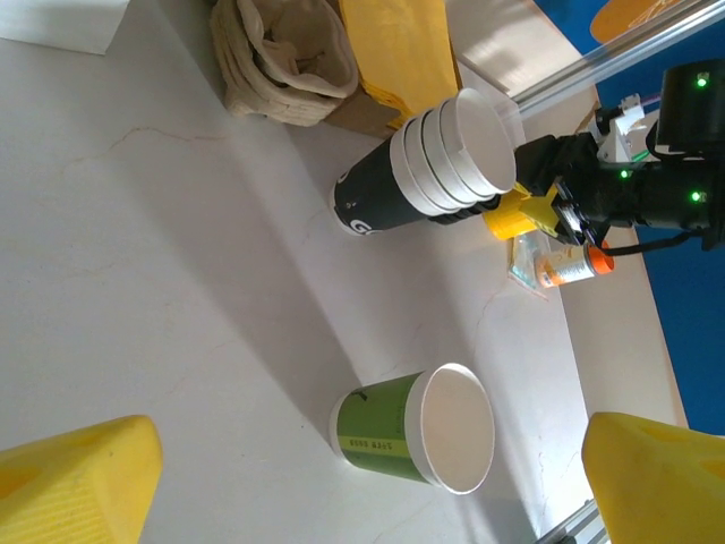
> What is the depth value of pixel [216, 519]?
Roughly 29 cm.
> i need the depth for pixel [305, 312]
Around 38 cm.
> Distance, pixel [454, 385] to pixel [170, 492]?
It's about 21 cm.
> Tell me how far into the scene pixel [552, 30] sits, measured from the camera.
Pixel [552, 30] sits about 73 cm away.
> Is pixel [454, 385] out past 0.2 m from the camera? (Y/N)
Y.
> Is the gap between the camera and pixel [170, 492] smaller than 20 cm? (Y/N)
N.
